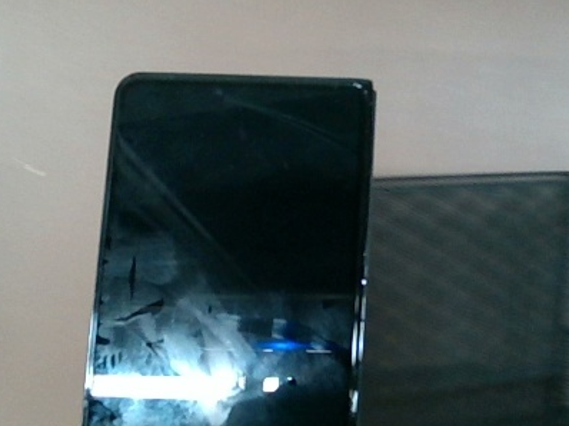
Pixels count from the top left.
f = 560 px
Q: How far from the camera would you say the spot at pixel (318, 392) is? No need to be exact.
A: I'd say 14 cm.
Q: If I drew a straight line from the long black phone at (226, 279) to the spot at pixel (318, 392), how long would it be? No need to be exact.
A: Close to 4 cm.
Q: Which is further off, the spot at pixel (481, 207) or the long black phone at (226, 279)?
A: The spot at pixel (481, 207) is the farther one.
Q: Checking: how far is the spot at pixel (5, 235) from my camera right now? No need to be exact.
A: Close to 37 cm.
